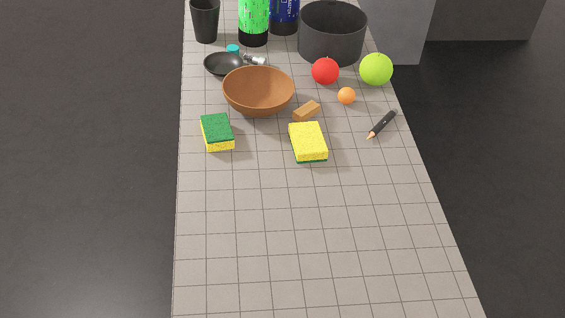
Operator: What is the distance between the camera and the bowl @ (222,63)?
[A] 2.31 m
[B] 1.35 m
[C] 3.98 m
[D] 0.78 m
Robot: B
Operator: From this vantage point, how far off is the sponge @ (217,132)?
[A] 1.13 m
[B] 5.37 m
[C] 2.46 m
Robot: A
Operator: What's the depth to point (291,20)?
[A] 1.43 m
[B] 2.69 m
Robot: A
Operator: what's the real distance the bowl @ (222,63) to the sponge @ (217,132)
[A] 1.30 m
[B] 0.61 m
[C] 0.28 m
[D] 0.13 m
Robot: C
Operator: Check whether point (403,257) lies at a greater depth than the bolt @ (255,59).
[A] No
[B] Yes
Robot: A
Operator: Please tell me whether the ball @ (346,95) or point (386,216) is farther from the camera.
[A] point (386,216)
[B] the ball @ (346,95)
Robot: B
